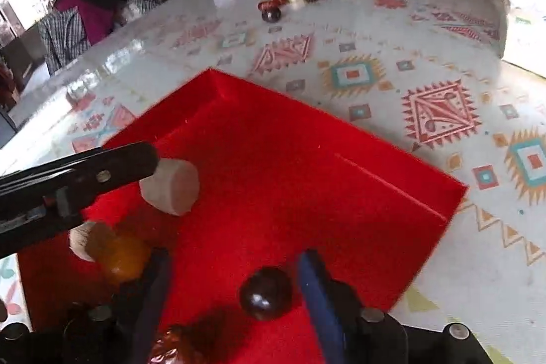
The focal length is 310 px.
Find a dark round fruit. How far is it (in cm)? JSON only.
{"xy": [266, 300], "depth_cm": 13.1}
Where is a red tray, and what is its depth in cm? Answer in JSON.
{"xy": [388, 170], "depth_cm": 16.5}
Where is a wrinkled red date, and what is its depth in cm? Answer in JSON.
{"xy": [179, 354], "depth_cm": 12.1}
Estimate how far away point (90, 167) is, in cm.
11.9
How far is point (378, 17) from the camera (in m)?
0.33
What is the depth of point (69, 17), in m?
0.81
